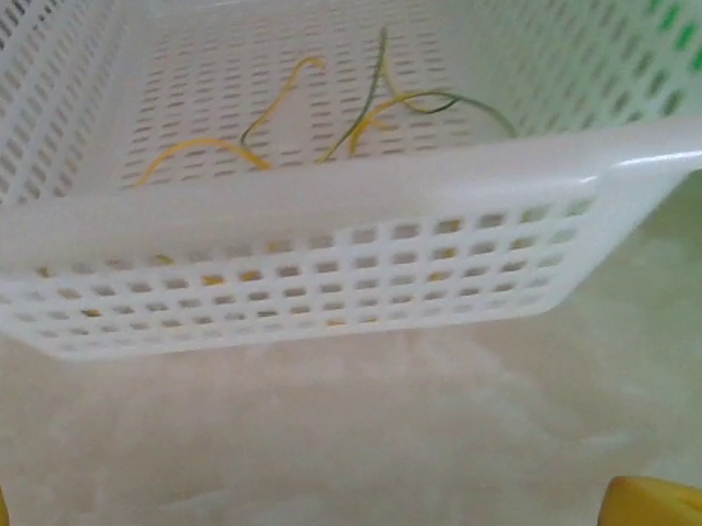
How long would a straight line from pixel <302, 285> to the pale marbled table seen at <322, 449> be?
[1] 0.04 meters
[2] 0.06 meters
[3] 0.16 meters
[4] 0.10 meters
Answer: 2
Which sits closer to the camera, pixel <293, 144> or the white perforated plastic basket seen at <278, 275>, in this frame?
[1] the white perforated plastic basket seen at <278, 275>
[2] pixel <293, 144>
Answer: 1
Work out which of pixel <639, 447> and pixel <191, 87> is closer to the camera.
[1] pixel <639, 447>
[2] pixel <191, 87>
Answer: 1
